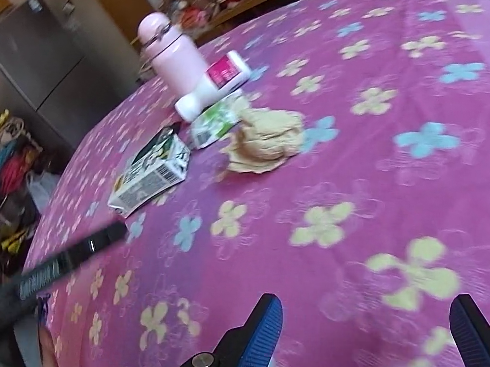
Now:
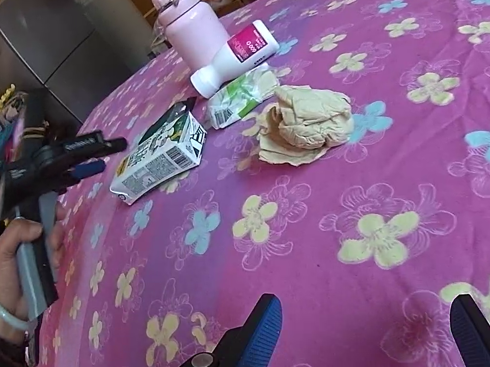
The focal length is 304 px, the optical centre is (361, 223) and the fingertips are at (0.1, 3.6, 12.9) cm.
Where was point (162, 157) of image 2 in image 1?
[153, 174]
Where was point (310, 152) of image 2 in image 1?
[271, 162]
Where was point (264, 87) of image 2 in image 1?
[237, 110]
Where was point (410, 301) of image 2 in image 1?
[343, 271]
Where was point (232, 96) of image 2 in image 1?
[211, 120]
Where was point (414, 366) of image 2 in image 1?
[347, 324]
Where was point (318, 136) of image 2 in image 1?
[275, 148]
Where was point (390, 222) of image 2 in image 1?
[330, 212]
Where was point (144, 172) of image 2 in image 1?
[137, 188]
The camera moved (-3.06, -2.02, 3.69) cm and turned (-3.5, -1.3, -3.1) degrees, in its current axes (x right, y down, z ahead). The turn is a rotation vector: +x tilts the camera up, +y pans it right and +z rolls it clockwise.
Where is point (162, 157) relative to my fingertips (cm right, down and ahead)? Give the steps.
Match in image 1: (153, 174)
Lens distortion: too large to triangulate
Depth by eye: about 22.8 cm
Right of the camera: about -18.1 cm
Down from the camera: about -6.0 cm
Offset = (right, down, depth) - fingertips = (-18.1, -6.0, 22.8) - (0.1, 3.6, 12.9) = (-18.2, -9.6, 9.9) cm
Between the fingers? no
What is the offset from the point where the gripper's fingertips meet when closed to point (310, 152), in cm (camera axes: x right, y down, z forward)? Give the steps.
Match in image 1: (271, 162)
Lens distortion: too large to triangulate
Depth by eye: about 19.2 cm
Right of the camera = (x - centre x) * depth / focal length = (310 - 361) * 19.2 / 304 = -3.2 cm
Down from the camera = (y - centre y) * depth / focal length = (152 - 223) * 19.2 / 304 = -4.5 cm
Offset = (right, down, depth) - fingertips = (-3.2, -4.5, 19.2) - (0.1, 3.6, 12.9) = (-3.3, -8.1, 6.3) cm
Between the fingers? no
